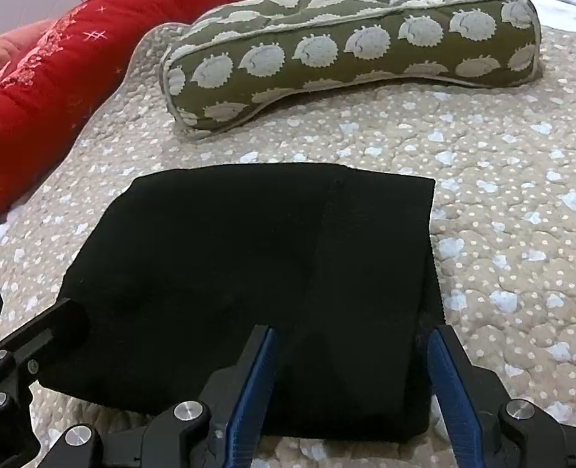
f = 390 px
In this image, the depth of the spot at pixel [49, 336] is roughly 117 mm.
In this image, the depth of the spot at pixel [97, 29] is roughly 500 mm.
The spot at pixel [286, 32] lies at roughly 336 mm from the camera.
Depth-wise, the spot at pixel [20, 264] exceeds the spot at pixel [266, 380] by 237 mm.
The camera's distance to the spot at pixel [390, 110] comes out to 334 mm.
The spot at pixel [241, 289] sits 181 mm from the camera.
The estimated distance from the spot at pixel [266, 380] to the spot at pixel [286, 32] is 328 mm.
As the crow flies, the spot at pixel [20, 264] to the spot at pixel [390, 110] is 408 mm.
